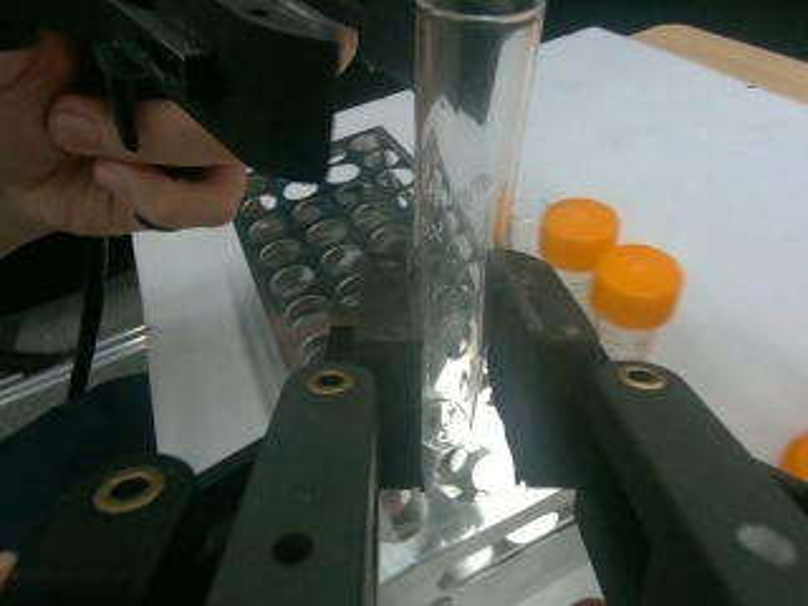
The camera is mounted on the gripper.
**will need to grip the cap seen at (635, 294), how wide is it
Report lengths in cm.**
Around 1.9 centimetres

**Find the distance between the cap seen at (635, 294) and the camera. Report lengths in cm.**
Around 12.8 centimetres

